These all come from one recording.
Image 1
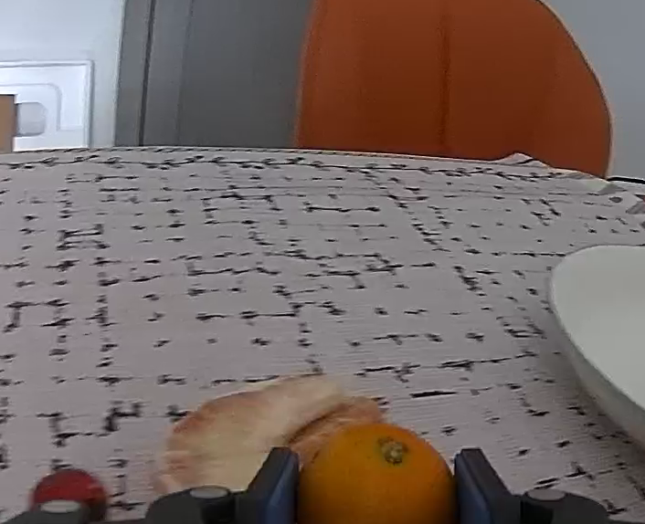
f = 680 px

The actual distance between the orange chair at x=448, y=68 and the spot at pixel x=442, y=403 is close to 0.663 m.
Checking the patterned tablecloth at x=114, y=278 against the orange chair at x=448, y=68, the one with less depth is the patterned tablecloth.
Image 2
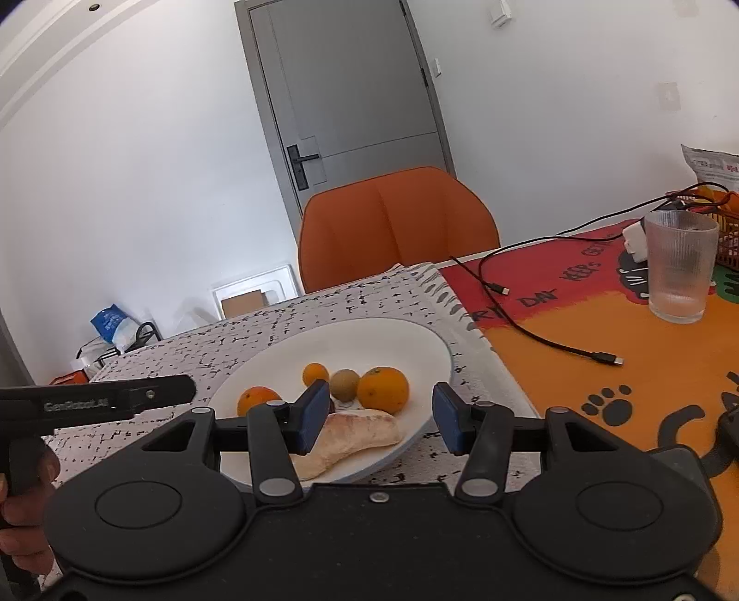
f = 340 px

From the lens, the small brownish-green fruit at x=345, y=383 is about 0.272 m away.
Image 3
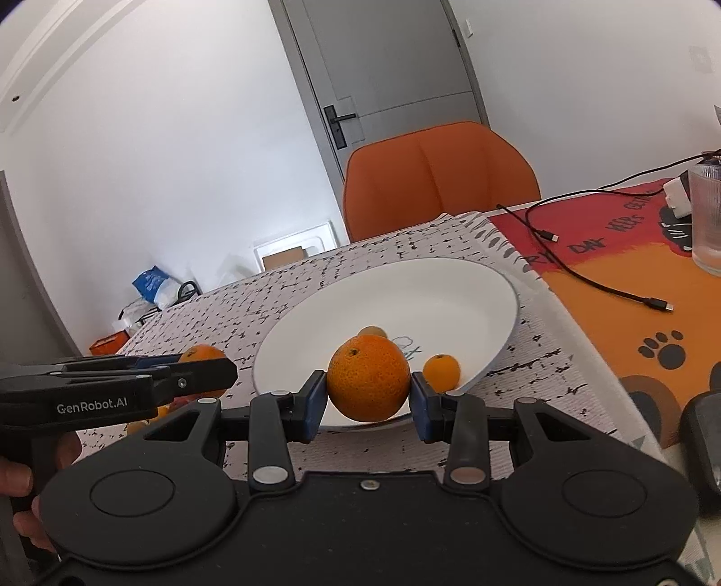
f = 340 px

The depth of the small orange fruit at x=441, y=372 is 0.202 m.
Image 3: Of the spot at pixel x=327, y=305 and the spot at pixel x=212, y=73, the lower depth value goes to the spot at pixel x=327, y=305.
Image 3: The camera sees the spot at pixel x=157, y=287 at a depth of 1.742 m.
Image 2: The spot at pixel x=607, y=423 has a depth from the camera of 0.191 m.
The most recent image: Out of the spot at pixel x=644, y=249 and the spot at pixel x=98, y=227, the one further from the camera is the spot at pixel x=98, y=227.
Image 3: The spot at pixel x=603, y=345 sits 0.204 m from the camera.
